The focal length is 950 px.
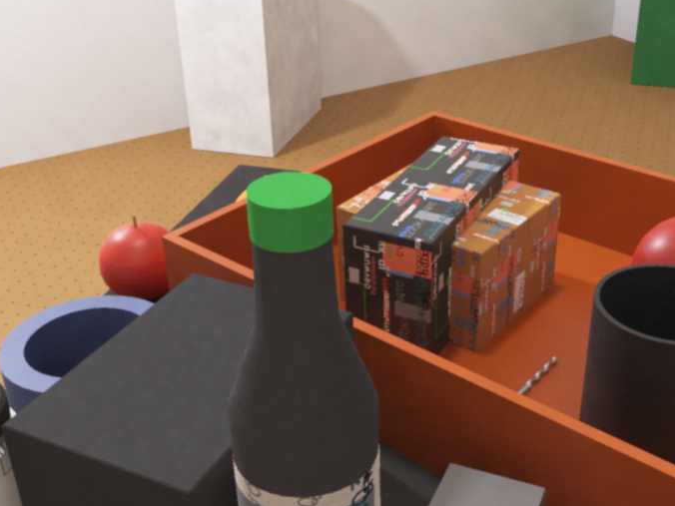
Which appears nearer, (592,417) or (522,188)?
(592,417)

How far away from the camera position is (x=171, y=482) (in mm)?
397

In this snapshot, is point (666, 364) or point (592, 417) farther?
point (592, 417)

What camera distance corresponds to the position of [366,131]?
9.589ft

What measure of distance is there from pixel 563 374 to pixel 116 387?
295mm

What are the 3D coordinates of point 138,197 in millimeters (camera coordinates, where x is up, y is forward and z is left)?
(151, 2563, 537)

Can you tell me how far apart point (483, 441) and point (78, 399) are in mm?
208

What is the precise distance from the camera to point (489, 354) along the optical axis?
0.63m

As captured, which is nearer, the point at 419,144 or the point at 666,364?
the point at 666,364

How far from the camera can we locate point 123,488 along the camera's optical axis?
41.2 centimetres

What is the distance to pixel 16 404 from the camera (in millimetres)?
558

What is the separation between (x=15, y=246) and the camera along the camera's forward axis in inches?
92.19

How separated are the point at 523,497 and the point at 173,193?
2.21m

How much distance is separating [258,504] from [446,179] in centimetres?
33.8

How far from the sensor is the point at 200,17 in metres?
2.62

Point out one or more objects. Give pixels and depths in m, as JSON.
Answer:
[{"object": "box", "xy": [419, 239], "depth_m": 0.580}, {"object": "bottle", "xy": [302, 389], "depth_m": 0.347}, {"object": "mug", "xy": [665, 376], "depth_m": 0.475}]

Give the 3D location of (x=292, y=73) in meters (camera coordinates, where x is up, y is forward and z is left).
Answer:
(0.534, 2.816, 0.135)

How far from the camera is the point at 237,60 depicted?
2.65 m
